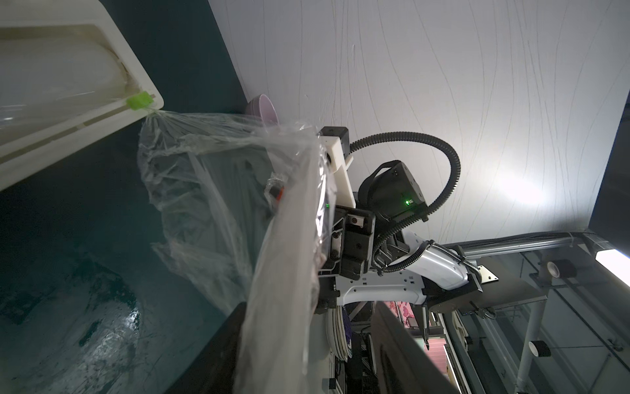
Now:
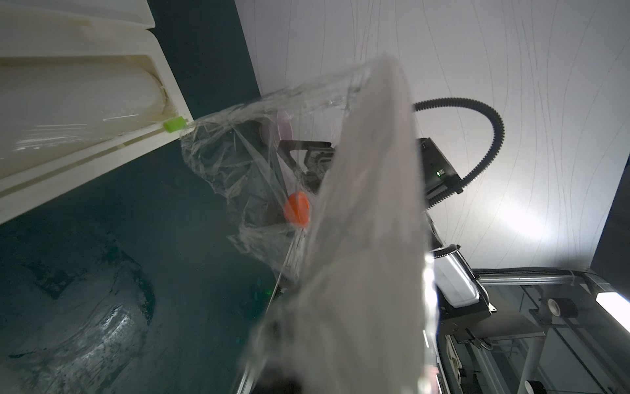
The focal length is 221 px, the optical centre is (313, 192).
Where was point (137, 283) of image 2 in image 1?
[118, 294]
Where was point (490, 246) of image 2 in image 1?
[488, 217]
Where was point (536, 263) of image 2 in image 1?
[535, 229]
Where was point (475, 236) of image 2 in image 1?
[472, 209]
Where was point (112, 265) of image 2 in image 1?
[86, 279]
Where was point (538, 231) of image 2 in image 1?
[535, 197]
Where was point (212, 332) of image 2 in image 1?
[210, 334]
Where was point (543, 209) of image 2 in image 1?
[539, 174]
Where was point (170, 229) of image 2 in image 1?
[150, 234]
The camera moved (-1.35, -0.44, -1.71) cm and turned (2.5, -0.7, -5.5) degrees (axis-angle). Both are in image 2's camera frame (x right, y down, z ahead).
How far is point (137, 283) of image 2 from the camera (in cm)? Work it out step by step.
Match in image 1: (118, 294)
Lens distortion: small
With the camera's turn undone = (118, 294) rotated by (-2.5, 0.7, 5.5) degrees = (110, 285)
Disparity in x = 110 - 137 = -27 px
Pixels from centre = 110 - 313 = -203 px
Depth = (focal length * move right - pixels from centre * move ahead) / disparity = (221 * (-1.35) - (-203) * (-1.71)) / (-27) = (-298.35 - 347.13) / (-27) = -645.48 / (-27) = 23.9 cm
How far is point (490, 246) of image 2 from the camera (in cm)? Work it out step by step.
Match in image 1: (488, 217)
Lens distortion: small
With the camera's turn undone = (488, 217) rotated by (-2.5, 0.7, 5.5) degrees = (490, 244)
Disparity in y = 244 - 246 = -2 px, too small to triangulate
Depth ~ 72.4 cm
